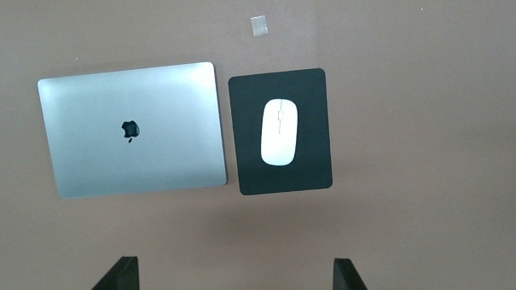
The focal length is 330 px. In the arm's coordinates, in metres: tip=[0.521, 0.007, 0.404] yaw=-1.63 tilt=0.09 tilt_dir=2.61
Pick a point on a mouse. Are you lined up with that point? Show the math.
Mouse: at (281, 115)
Going straight down, the gripper lands at: (261, 137)
Error right in the picture ~ 0.033 m
Error up in the picture ~ 0.036 m
Picture right, in the arm's axes = (cos(yaw), sin(yaw)) = (cos(-1.63), sin(-1.63)) = (-0.059, -0.998)
Picture up, in the arm's axes = (-sin(yaw), cos(yaw)) = (0.998, -0.059)
Move = error right * picture right + error up * picture up = 0.033 * (-0.059, -0.998) + 0.036 * (0.998, -0.059) = (0.034, -0.035) m
New position = tip + move = (0.521, 0.007) + (0.034, -0.035) = (0.555, -0.028) m
Length of the move = sqrt(0.034**2 + (-0.035)**2) = 0.049 m
Lined up (within 0.02 m)? 0.049 >= 0.02, so no
